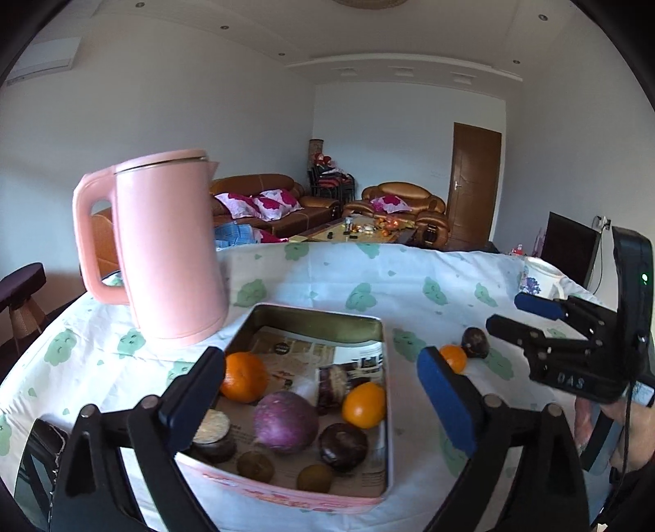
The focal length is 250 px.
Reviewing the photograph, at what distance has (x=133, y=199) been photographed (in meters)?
0.197

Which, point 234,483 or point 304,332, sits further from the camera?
point 304,332

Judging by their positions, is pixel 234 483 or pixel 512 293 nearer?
pixel 234 483

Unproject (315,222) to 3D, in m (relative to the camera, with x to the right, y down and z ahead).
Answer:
(-0.063, -0.715, 3.036)

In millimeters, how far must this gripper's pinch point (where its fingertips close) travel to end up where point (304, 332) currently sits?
173

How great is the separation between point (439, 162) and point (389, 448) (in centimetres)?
443.8

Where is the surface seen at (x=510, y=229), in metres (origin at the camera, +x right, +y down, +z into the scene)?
(2.812, -0.750, 2.871)

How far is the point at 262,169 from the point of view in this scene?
10.922ft

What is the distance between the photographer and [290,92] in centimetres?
331.8

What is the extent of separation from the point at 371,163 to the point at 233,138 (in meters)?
2.422

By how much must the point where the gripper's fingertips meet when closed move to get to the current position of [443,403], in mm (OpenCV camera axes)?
(47, 13, -51)

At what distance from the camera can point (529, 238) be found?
2.242 m

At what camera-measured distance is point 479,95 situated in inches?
107.14

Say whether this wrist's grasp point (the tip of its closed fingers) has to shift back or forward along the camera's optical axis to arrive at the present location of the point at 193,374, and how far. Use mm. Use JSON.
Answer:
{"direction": "back", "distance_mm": 47}

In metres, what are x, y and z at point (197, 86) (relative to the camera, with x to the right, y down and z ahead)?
(-1.378, -2.170, 1.929)

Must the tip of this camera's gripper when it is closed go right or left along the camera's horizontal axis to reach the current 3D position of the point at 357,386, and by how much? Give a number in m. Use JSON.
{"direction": "right", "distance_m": 0.032}

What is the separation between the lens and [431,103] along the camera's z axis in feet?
10.420

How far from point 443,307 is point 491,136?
445.3 centimetres

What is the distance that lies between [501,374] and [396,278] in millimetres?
250

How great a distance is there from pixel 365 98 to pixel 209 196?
466.0 cm

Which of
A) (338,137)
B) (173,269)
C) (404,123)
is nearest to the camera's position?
(173,269)

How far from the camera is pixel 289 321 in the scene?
296 millimetres

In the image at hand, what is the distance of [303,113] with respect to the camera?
379.5cm

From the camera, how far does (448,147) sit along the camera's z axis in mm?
3369

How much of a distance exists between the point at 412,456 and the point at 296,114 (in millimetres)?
4618

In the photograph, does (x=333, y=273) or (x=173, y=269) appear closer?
(x=173, y=269)

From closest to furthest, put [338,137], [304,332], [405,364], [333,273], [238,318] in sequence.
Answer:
[405,364] → [304,332] → [238,318] → [333,273] → [338,137]
